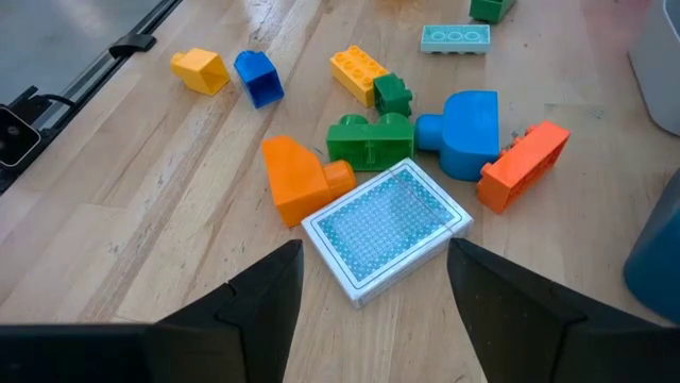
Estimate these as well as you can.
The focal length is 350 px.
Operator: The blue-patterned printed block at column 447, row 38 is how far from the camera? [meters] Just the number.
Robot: 0.333
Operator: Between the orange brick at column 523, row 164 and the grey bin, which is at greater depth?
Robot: grey bin
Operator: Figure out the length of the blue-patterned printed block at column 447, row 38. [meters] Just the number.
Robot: 0.064
